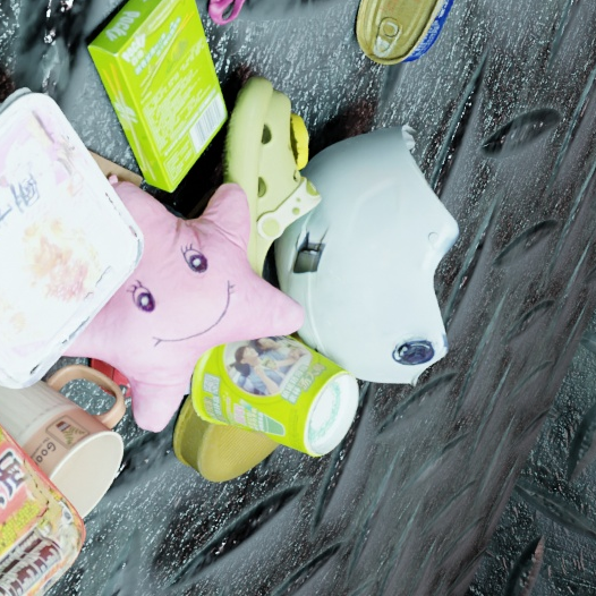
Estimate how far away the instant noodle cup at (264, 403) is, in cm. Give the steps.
Edge pixels: (197, 363), (355, 413)
Real size ≈ 15.1 cm
Apparent size = √((355 - 197)² + (413 - 363)²) = 166 px
Focal length ≈ 1040 px
Distance from the camera = focal length × real size / apparent size = 1040 × 15.1 / 166 = 94.6 cm
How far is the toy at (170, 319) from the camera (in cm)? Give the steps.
Edge pixels: (145, 191), (146, 431)
Real size ≈ 17.6 cm
Apparent size = √((146 - 145)² + (431 - 191)²) = 240 px
Distance from the camera = focal length × real size / apparent size = 1040 × 17.6 / 240 = 76.3 cm
